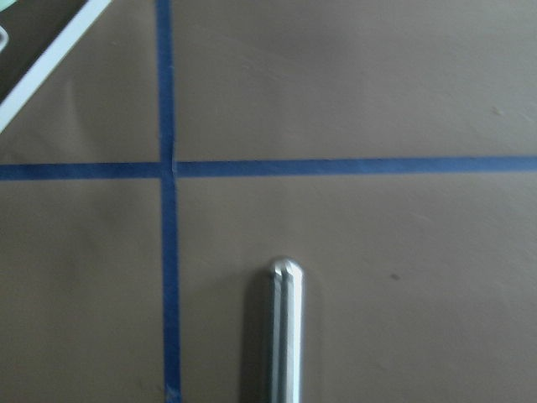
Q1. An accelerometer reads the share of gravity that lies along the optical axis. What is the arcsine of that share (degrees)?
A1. About 85°

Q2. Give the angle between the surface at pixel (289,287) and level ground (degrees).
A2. About 2°

